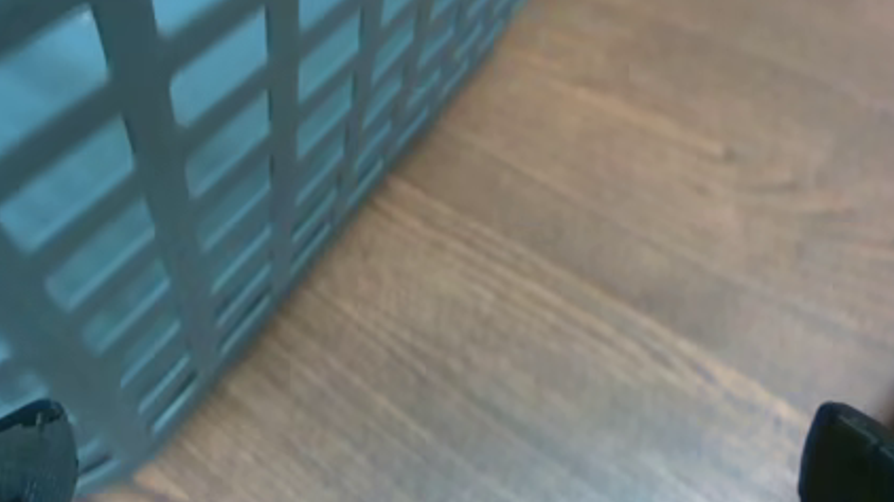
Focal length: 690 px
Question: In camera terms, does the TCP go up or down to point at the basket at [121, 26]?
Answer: up

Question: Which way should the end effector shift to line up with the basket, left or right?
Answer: left

